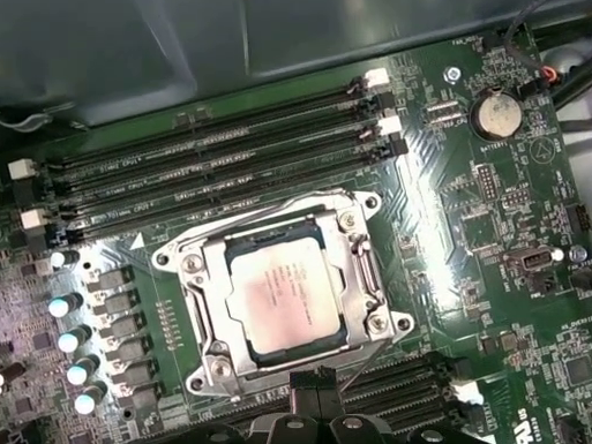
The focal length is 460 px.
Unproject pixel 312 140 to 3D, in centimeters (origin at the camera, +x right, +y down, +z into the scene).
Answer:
(0.7, -3.6, 20.1)

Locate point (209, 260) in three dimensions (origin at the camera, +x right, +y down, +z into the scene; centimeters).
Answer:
(-3.6, 1.6, 19.3)

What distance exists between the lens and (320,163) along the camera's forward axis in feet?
0.66

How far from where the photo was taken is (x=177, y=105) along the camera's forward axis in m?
0.20

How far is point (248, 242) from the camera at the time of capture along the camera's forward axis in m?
0.20

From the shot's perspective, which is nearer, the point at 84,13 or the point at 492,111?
the point at 84,13

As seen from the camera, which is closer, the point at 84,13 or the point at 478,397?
the point at 84,13

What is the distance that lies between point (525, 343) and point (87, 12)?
8.43 inches

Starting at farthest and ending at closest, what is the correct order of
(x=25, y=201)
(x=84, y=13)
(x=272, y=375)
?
(x=272, y=375), (x=25, y=201), (x=84, y=13)

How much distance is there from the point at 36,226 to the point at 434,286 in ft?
0.55

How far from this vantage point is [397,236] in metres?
0.21

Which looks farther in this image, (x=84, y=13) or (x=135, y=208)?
(x=135, y=208)

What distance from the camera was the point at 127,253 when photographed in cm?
19.6

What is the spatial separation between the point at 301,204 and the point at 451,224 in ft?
0.23

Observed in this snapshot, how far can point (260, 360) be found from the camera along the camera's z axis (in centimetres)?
19.7

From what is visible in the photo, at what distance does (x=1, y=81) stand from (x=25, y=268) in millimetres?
86

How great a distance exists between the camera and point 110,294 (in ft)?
0.64

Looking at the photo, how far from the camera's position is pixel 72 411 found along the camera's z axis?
19.4 centimetres

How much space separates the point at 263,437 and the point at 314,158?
0.408ft

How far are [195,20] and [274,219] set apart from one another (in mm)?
91

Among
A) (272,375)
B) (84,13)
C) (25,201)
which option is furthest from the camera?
(272,375)

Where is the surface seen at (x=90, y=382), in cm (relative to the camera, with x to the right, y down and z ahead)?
(-8.8, 6.9, 19.4)

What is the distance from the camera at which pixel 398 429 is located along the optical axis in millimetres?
202
